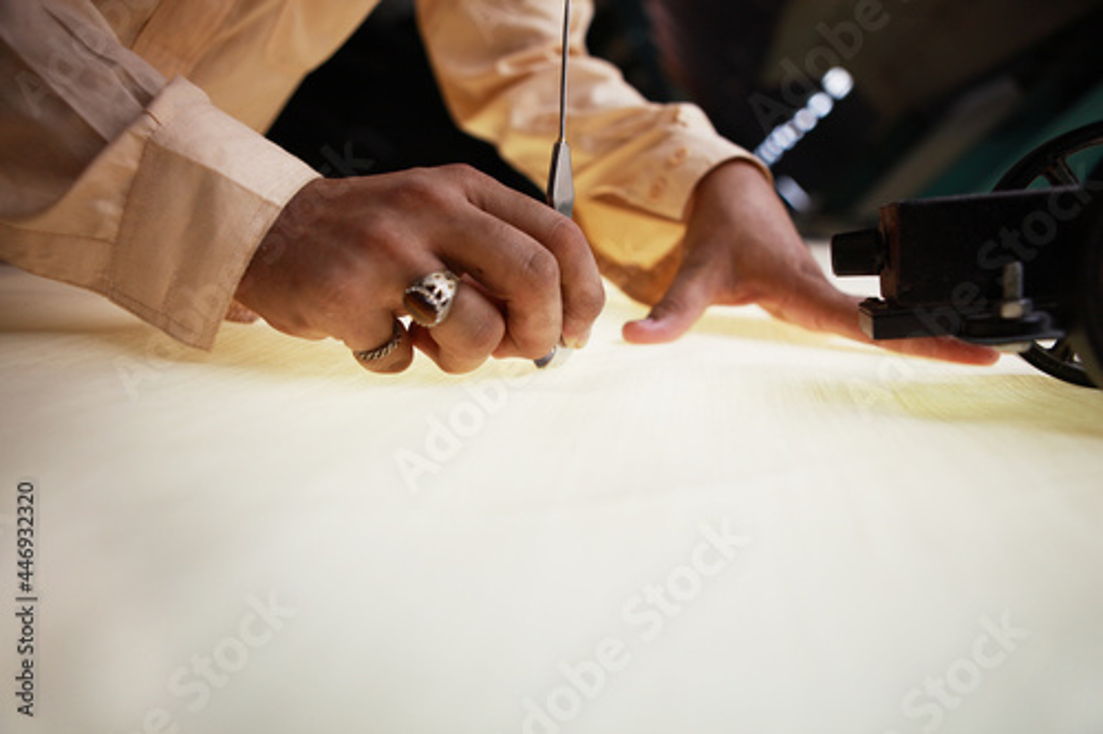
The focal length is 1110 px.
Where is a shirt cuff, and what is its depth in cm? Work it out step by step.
Pixel: (197, 214)
Edges: (162, 329), (223, 113)
Span in pixels = sqrt((223 - 162)^2 + (329 - 113)^2) = 224 px
Physical span ≈ 10.5 cm
Distance = focal length * physical span / span in pixels = 1110 * 10.5 / 224 = 52.0 cm
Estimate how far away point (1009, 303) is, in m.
0.44
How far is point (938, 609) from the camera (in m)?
0.42
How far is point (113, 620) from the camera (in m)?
0.42
